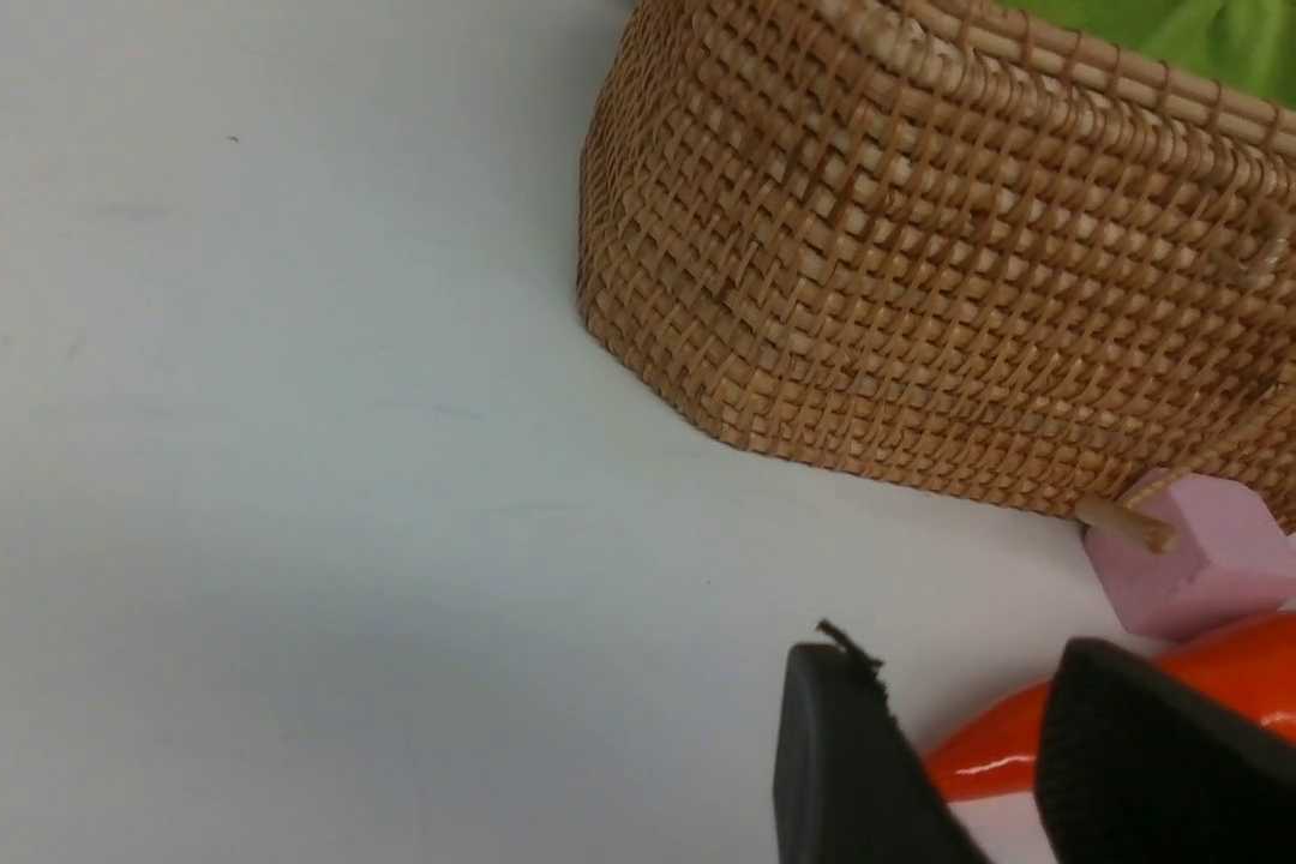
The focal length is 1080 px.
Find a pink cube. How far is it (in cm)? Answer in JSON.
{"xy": [1218, 580], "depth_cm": 29.0}
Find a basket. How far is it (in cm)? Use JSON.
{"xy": [936, 268], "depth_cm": 26.6}
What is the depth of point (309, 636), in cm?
23.0
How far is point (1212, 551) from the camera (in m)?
0.290
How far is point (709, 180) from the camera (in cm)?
28.1
